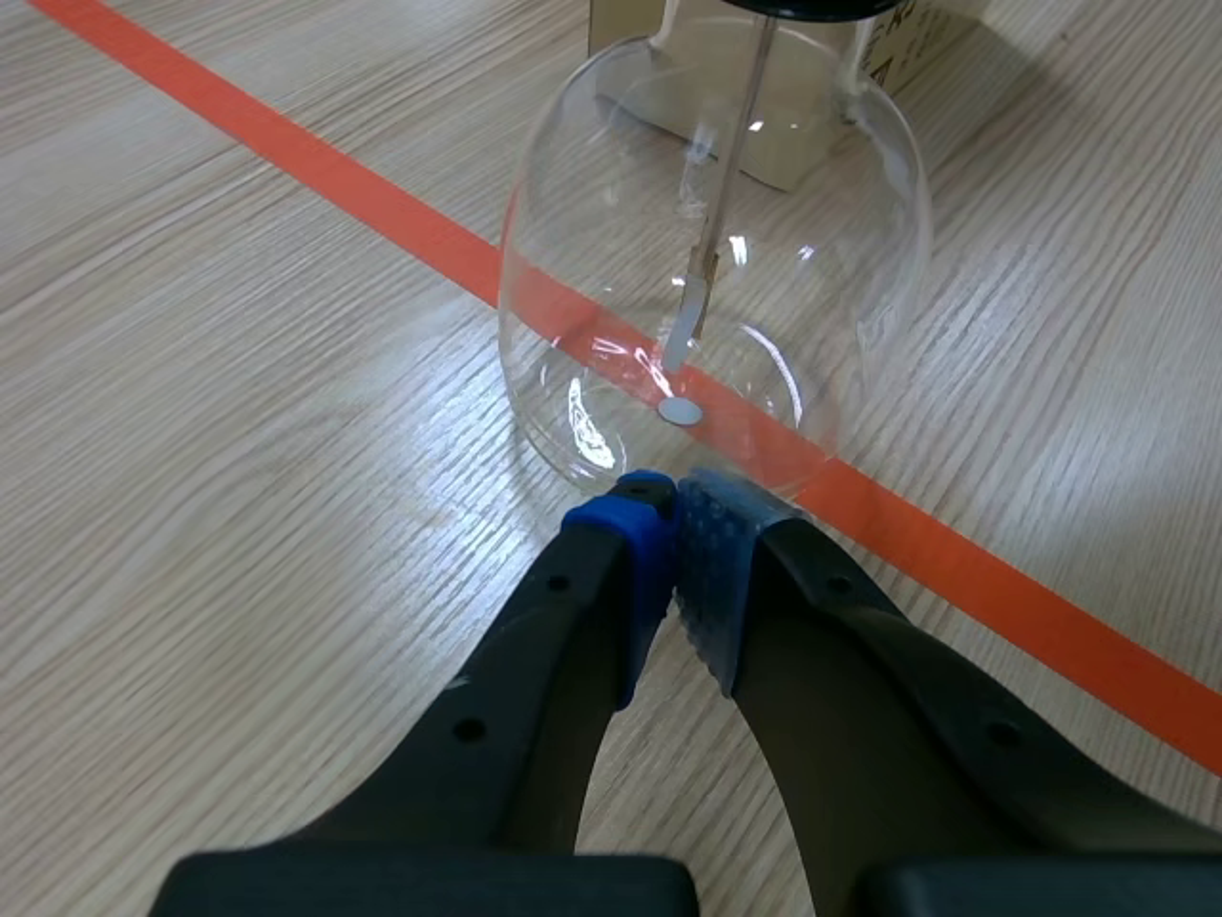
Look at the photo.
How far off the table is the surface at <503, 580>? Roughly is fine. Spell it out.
Zero millimetres.

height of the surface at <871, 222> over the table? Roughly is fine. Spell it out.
Seventy-six millimetres.

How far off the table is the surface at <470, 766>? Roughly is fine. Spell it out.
One hundred two millimetres.

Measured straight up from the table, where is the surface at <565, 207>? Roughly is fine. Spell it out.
Seventy millimetres.

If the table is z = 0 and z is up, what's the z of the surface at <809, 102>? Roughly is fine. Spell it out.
Ninety-nine millimetres.

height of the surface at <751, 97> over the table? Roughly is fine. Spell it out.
One hundred two millimetres.

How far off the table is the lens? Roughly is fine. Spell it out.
One hundred sixty-nine millimetres.

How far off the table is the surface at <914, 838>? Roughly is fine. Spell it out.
Ninety-four millimetres.

